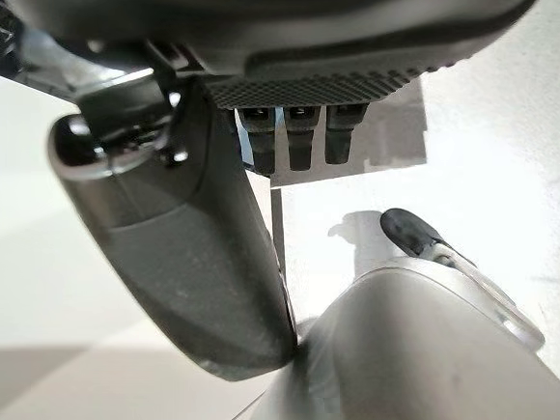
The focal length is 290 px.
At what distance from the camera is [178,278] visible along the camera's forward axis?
0.060 metres

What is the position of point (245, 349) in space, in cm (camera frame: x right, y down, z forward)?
(-0.9, 3.8, 7.7)

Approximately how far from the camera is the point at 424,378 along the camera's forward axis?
0.247 ft

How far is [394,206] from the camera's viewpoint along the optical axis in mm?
645

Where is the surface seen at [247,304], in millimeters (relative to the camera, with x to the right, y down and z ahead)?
(-8, 23, 70)

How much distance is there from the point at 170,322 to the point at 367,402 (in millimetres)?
50

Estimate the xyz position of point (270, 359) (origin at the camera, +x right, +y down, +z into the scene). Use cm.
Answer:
(-0.3, 4.4, 8.5)

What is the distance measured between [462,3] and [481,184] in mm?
658

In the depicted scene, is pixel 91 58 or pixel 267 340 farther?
pixel 267 340

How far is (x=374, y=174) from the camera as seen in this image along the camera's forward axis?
2.222 ft

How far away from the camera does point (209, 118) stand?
2.14 inches

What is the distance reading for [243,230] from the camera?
63 millimetres

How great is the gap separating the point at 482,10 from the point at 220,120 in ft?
0.157

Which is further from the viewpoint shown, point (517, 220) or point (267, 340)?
point (517, 220)

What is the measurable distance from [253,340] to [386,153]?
0.667 meters

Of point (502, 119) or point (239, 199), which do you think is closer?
point (239, 199)

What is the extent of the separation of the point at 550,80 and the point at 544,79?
0.011 m

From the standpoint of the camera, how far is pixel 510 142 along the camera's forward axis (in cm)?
58.3

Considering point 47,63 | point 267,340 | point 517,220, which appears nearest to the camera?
point 47,63

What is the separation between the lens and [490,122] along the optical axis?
1.969 ft

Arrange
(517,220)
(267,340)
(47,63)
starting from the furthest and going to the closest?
(517,220)
(267,340)
(47,63)

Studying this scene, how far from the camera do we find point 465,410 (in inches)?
2.81
